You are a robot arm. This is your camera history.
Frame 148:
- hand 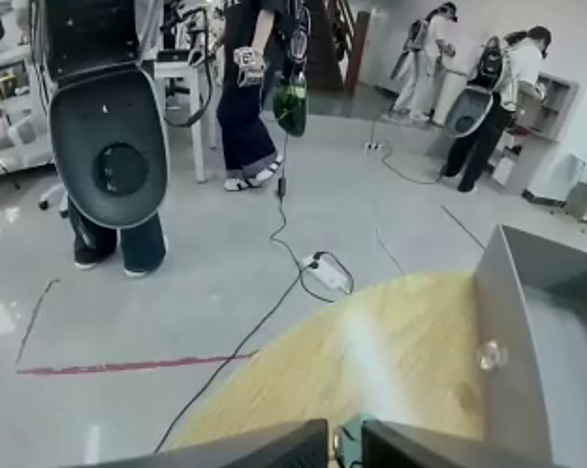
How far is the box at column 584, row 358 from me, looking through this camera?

0.14 meters

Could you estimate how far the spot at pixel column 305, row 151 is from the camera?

2.64 meters

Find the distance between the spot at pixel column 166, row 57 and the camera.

1.70 meters

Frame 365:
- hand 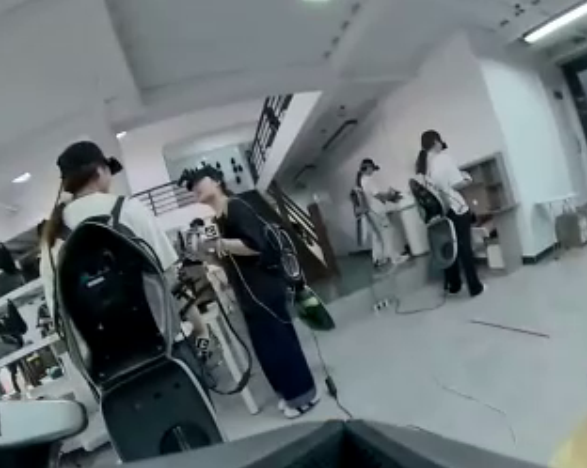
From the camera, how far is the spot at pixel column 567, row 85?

3.01 meters

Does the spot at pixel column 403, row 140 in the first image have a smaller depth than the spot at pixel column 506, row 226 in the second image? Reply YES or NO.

NO

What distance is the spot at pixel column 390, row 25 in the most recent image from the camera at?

2.53 meters

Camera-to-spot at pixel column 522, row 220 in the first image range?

1.99 meters

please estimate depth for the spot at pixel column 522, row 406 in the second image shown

0.84 meters

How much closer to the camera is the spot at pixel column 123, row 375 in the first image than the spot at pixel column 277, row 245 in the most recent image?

0.80 meters

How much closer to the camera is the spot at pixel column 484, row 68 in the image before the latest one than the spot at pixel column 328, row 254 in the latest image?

3.05 meters

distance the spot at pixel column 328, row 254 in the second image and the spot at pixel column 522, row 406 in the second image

4.07 meters

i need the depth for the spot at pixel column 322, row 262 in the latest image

4.99 meters

